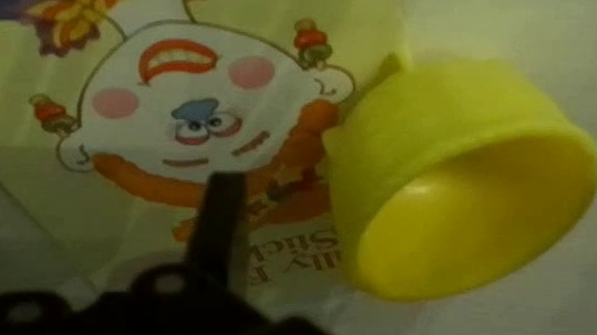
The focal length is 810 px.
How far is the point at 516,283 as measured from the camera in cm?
27.6

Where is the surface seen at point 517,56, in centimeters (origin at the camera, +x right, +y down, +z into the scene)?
(5.1, -2.6, 18.8)

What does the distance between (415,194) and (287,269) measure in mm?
75

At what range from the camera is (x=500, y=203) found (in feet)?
0.612

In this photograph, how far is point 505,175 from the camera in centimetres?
18.0

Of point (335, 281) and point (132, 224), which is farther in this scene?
point (335, 281)

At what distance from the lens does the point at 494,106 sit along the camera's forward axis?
6.37 inches

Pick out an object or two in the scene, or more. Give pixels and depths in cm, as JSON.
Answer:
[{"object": "booklet", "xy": [178, 73], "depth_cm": 17.6}, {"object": "yellow bowl", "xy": [462, 179], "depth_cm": 18.4}]

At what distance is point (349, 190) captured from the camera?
6.76 inches

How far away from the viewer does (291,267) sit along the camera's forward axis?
248 millimetres

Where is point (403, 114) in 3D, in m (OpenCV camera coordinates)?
(0.022, -0.011, 0.168)

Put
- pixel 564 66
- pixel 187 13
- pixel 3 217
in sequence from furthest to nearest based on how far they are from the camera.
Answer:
pixel 3 217, pixel 564 66, pixel 187 13

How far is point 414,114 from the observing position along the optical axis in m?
0.165

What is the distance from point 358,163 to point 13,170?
84 millimetres

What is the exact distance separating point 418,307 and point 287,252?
6.4 centimetres

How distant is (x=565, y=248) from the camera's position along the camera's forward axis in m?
0.261

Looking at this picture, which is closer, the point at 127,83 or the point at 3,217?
the point at 127,83

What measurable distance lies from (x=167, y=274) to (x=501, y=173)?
8.9 centimetres
